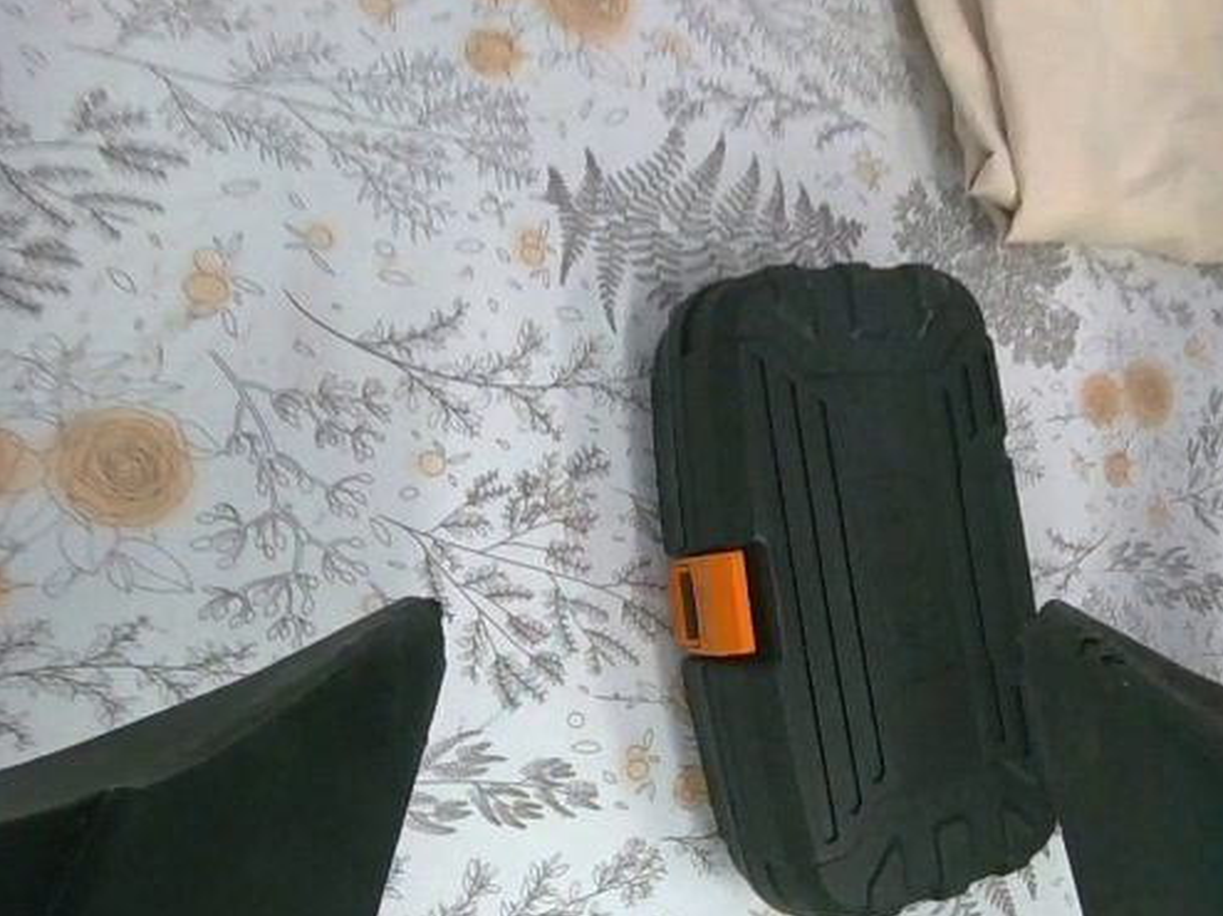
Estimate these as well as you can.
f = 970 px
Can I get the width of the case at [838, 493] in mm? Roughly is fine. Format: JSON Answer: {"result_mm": 146}
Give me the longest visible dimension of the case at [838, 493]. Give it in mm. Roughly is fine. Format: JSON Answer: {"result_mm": 237}
